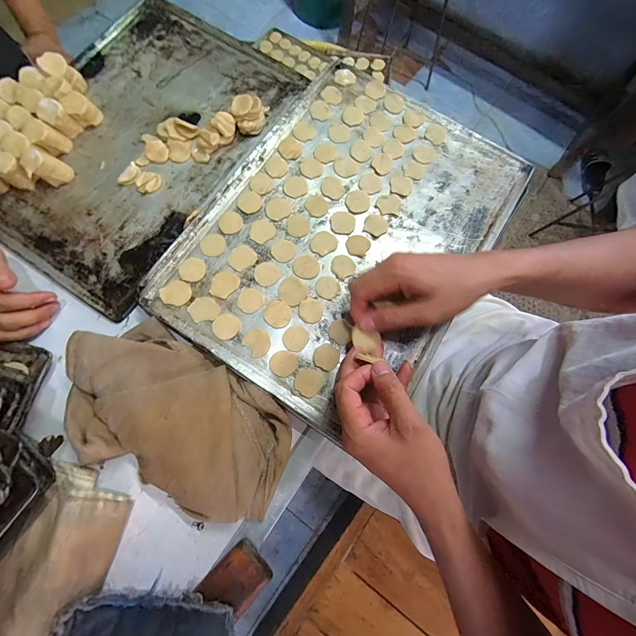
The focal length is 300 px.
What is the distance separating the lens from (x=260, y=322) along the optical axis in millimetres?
363

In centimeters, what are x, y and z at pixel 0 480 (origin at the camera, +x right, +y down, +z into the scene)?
(-26.9, 13.8, 25.6)

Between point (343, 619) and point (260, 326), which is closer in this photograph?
point (260, 326)

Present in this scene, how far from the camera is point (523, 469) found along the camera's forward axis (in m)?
0.261

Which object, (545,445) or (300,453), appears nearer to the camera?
(545,445)

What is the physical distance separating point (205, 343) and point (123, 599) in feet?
0.841

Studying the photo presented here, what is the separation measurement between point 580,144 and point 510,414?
5.326 feet

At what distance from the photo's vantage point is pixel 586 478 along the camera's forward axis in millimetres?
233

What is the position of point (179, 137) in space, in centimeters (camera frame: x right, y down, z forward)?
(-19.9, -26.0, 43.5)

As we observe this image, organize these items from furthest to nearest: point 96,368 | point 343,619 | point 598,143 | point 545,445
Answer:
point 598,143 → point 343,619 → point 96,368 → point 545,445

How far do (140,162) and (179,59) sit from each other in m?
0.200

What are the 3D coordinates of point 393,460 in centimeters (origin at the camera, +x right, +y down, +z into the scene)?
(6.2, 11.6, 24.7)

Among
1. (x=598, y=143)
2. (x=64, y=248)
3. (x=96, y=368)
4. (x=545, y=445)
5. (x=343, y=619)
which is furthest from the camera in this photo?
(x=598, y=143)

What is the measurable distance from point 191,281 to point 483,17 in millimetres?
2427

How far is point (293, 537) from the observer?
0.993m

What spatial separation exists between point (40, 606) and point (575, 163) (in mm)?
2015

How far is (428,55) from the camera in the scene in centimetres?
154.7

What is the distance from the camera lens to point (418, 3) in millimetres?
1499

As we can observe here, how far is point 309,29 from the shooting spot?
1628 millimetres

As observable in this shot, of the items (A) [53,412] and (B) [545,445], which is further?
(A) [53,412]

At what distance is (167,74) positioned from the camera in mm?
474

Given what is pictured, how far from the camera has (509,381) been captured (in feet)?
1.086

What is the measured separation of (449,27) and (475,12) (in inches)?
13.79
